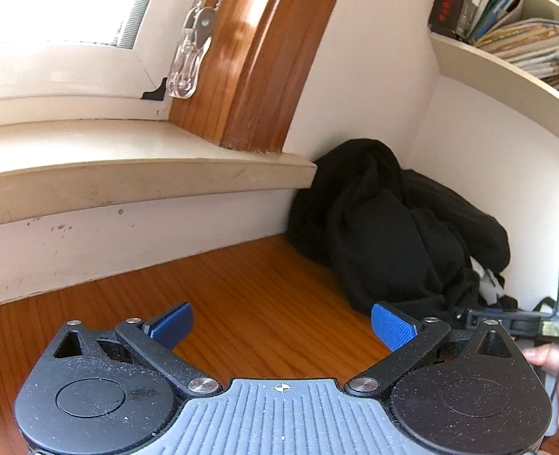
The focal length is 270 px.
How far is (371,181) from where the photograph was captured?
32.1cm

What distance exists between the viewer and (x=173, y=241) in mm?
243

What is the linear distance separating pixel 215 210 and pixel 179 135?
0.084 metres

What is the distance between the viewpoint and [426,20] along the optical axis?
14.88 inches

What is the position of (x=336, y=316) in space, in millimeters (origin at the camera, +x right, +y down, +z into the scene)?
(56, 88, 252)

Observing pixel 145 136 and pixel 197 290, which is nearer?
pixel 145 136

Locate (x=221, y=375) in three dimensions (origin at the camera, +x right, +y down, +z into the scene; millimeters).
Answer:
(-39, 99, 159)

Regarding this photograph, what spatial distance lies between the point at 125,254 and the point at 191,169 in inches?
4.02

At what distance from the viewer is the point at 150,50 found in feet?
0.683

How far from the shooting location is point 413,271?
236 millimetres

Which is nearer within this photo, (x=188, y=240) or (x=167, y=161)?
(x=167, y=161)

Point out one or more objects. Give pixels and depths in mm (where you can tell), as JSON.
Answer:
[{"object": "window sill", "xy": [148, 177]}, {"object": "bare table", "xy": [258, 291], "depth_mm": 255}]

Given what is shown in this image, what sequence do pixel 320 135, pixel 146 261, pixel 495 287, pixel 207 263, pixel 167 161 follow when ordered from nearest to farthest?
pixel 167 161, pixel 146 261, pixel 207 263, pixel 320 135, pixel 495 287

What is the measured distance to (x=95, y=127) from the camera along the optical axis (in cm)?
17.9

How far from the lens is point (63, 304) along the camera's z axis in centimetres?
15.3

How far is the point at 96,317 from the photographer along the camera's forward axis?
6.34 inches

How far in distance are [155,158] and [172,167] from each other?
0.54 inches

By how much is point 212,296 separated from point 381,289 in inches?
6.25
